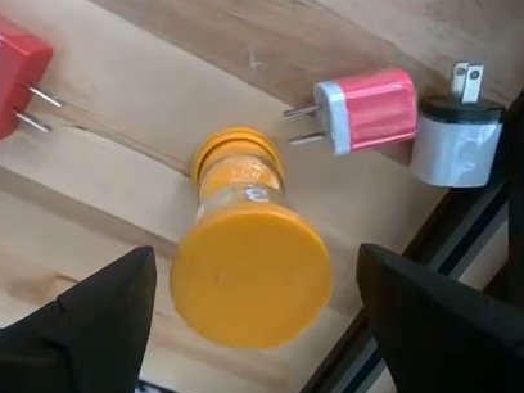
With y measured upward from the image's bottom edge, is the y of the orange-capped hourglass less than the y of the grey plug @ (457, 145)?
yes
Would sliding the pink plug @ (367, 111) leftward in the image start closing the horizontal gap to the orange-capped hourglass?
yes
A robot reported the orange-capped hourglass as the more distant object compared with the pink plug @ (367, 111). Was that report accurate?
no
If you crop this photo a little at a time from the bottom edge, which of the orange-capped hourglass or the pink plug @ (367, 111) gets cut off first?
the orange-capped hourglass
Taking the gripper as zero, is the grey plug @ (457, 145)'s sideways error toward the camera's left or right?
right
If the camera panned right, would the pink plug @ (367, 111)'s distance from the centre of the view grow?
no
